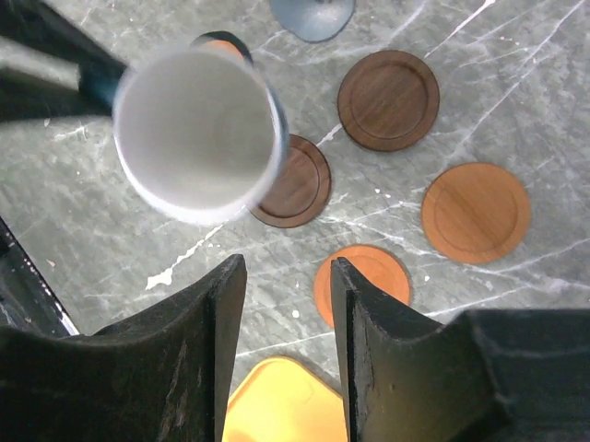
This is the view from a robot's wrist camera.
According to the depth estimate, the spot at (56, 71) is 0.171 m from the camera.
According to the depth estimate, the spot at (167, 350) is 0.062 m from the camera.
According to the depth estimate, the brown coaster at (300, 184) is 0.347 m from the camera.
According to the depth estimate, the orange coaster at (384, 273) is 0.337 m from the camera.
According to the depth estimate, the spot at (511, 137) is 0.314 m from the camera.
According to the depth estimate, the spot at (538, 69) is 0.306 m from the camera.
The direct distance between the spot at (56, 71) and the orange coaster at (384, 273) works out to 0.283 m.
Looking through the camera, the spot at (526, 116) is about 0.310 m away.
